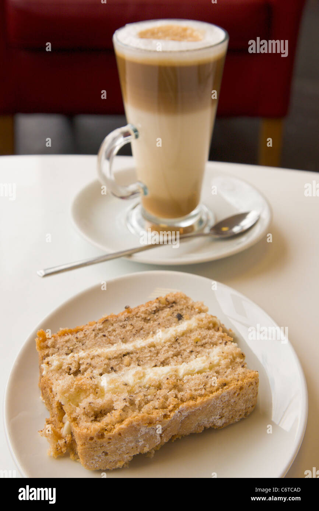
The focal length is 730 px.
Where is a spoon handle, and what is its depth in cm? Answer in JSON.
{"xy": [109, 257], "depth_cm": 51.5}
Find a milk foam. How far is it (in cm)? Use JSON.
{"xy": [167, 45], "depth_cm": 51.2}
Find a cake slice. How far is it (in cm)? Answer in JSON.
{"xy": [140, 381], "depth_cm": 42.3}
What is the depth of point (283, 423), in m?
0.404
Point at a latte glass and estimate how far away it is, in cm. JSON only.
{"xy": [167, 119], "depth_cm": 53.6}
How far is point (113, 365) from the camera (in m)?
0.432
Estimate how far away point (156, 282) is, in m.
0.493
